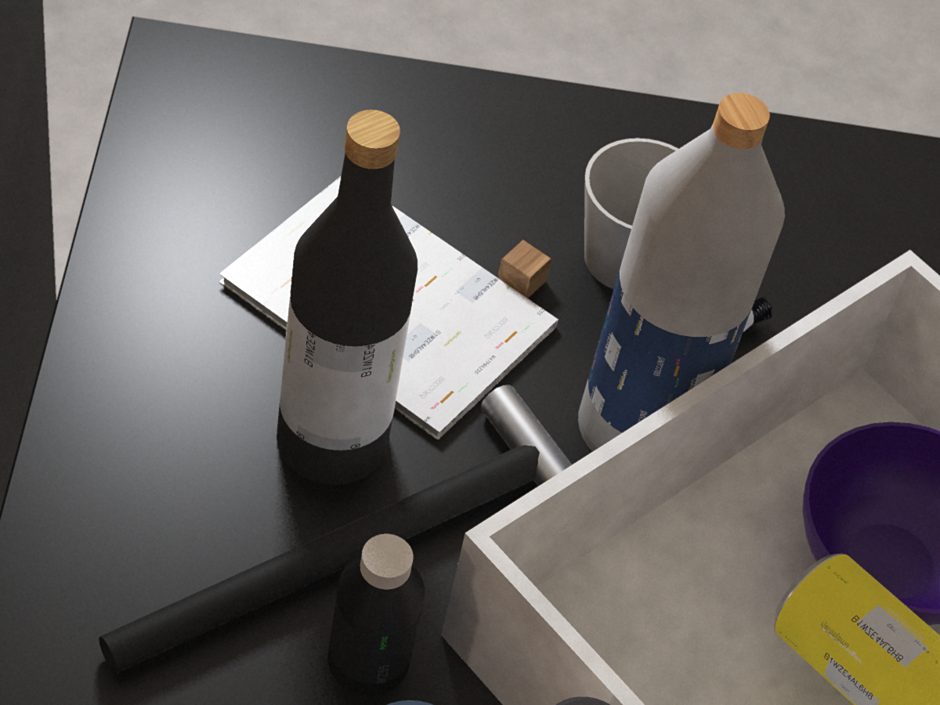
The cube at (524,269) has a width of 0.04m.
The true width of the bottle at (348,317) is 0.07m.
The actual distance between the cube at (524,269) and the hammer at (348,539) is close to 0.27m.
